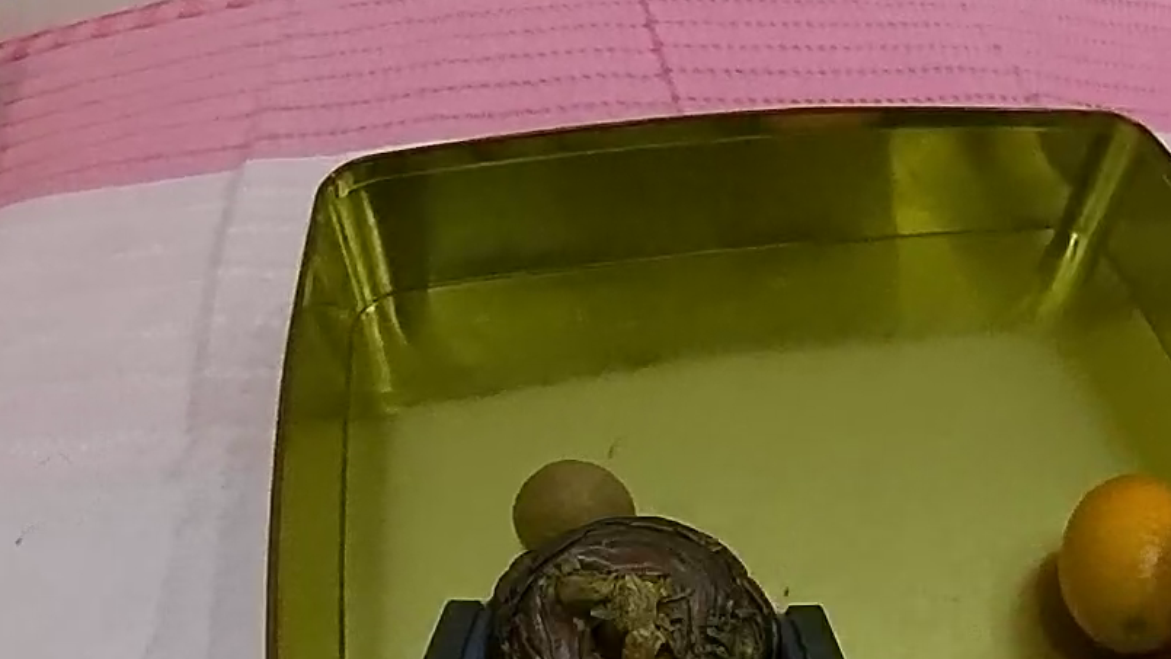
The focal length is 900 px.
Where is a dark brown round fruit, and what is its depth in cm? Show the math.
Position in the image: (629, 633)
Opposite edges: (490, 657), (773, 657)
Size in the image = 773 - 490 = 283 px
True size ≈ 3.6 cm
Depth = focal length · true size / size in the image = 900 · 3.6 / 283 = 11.4 cm
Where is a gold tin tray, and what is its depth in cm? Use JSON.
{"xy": [856, 345], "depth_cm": 23.9}
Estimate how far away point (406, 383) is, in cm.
23.0
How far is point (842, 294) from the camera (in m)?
0.25
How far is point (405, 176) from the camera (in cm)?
21.6
